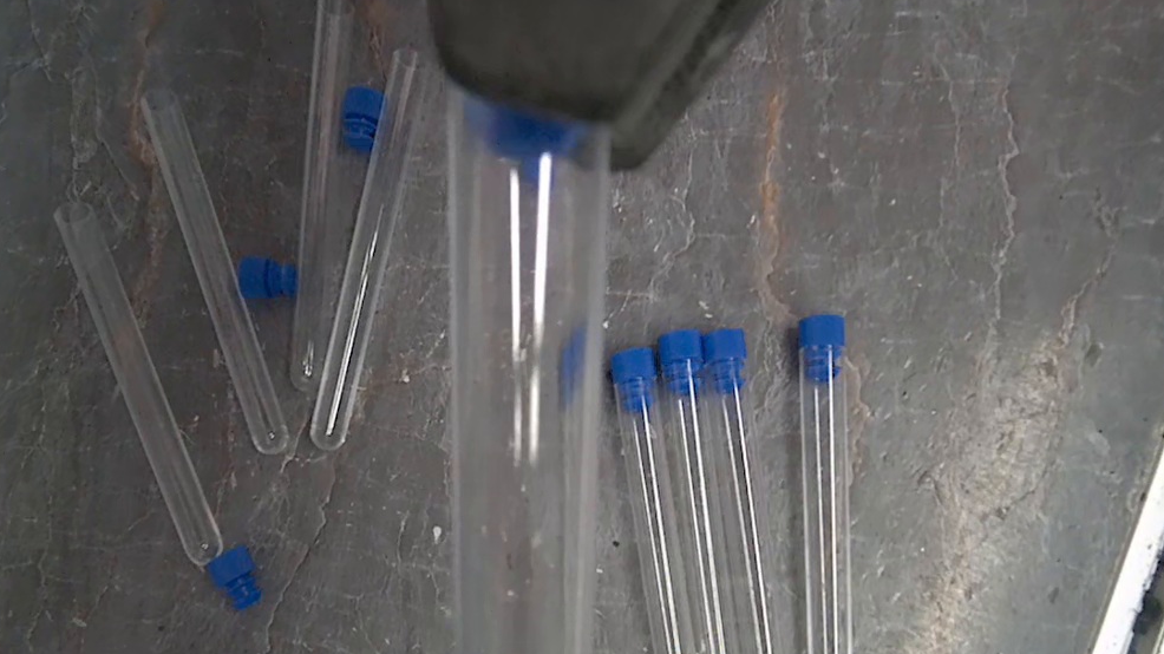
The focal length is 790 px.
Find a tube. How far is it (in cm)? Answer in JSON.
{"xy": [159, 108], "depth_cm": 33.6}
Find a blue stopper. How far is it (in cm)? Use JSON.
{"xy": [230, 570], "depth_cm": 29.4}
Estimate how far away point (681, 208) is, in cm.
30.1
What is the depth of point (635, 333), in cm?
29.7
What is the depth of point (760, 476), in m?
0.28
